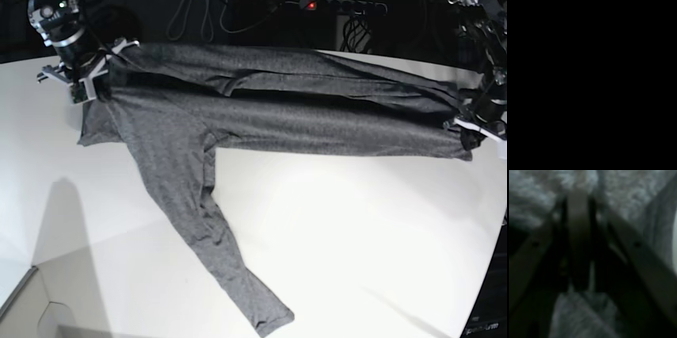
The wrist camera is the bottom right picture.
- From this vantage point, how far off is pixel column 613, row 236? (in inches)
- The camera is 3.6 in from pixel column 613, row 236.
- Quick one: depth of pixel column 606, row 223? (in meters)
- Roughly 0.096 m from the viewpoint.
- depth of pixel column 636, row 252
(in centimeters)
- Around 7.9 cm.
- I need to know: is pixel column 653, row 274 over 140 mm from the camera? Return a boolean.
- False
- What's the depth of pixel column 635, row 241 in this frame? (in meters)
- Pixel column 635, row 241 sits about 0.085 m away.
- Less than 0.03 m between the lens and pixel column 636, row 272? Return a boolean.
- False
